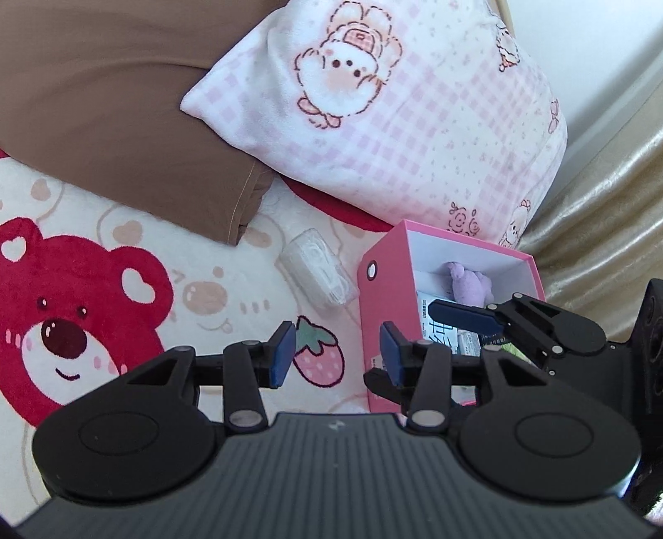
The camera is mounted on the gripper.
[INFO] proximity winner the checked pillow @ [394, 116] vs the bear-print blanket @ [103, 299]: bear-print blanket
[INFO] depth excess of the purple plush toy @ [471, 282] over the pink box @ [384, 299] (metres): 0.098
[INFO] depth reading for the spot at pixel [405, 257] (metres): 0.319
